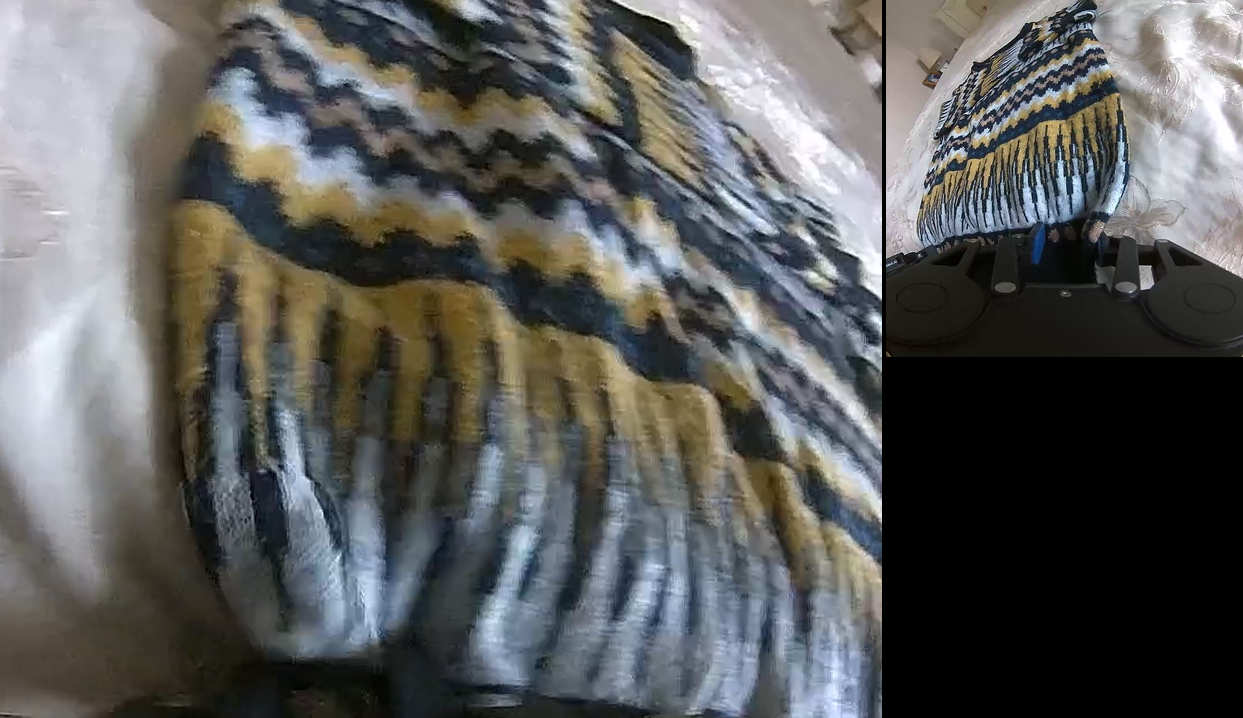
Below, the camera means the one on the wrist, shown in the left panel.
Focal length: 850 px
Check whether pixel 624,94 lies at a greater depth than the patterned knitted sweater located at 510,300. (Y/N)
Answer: Y
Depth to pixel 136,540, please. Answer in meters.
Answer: About 0.116 meters.
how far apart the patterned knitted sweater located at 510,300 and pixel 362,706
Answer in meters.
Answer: About 0.099 meters.
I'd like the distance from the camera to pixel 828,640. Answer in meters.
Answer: Somewhere near 0.216 meters.
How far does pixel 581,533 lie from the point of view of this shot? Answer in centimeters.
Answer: Its depth is about 16.0 centimeters.
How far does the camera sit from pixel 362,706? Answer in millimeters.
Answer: Looks like 121 millimeters.
